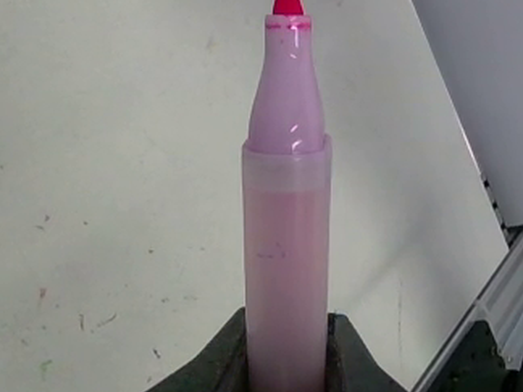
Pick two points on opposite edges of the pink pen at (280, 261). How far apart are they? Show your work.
True span ≈ 1.4 cm
Edges: (246, 261), (326, 261)
Span in the image = 326 - 246 = 80 px
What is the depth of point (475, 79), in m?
0.743
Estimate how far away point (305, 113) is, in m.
0.098
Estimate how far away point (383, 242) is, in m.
0.575
